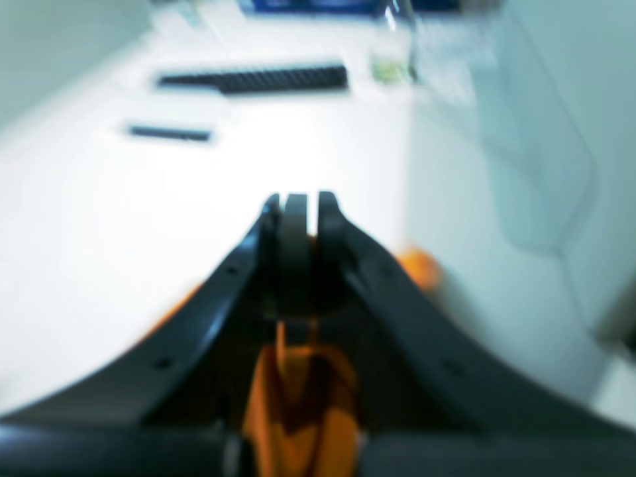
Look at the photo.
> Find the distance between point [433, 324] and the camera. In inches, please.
2.6 inches.
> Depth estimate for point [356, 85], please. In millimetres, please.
681 millimetres.
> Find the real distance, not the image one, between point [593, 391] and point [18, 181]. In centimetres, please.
75.9 centimetres.
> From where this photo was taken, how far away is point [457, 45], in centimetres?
68.8 centimetres.
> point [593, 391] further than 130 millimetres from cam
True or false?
True.
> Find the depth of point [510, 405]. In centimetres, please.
5.0 centimetres.
